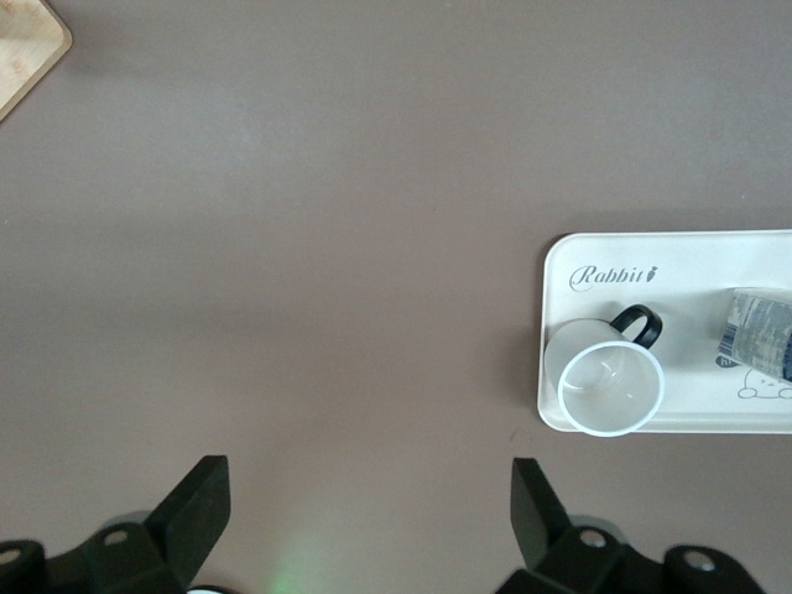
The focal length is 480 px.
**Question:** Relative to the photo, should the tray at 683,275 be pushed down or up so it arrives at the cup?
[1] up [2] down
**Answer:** 2

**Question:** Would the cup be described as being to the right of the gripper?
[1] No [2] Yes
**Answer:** 2

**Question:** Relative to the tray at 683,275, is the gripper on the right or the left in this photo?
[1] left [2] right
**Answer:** 1

